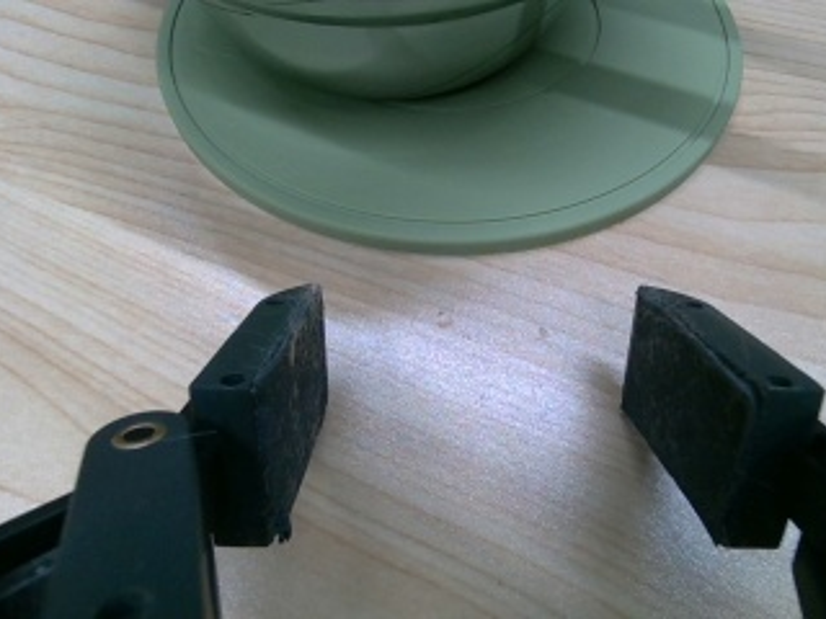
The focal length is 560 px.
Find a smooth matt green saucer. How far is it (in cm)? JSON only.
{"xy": [499, 166], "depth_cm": 13.2}
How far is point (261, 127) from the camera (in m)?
0.14
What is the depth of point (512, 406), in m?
0.11
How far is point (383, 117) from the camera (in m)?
0.14
